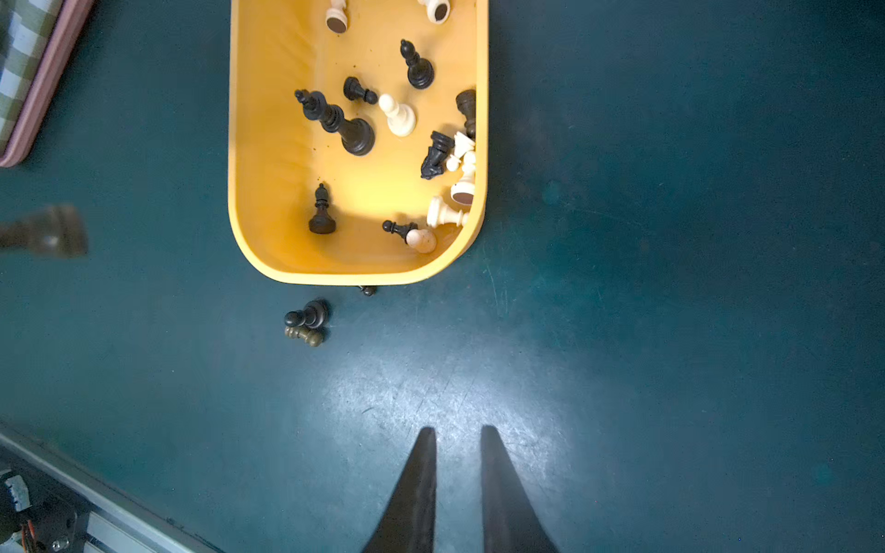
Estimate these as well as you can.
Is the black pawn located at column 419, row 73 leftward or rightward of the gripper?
Left.

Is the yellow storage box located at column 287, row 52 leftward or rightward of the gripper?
Left.

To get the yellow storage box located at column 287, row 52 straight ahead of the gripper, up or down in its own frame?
Up.

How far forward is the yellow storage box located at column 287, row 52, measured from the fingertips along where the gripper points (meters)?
0.211m.

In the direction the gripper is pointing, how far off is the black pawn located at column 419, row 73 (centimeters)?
19.9cm.

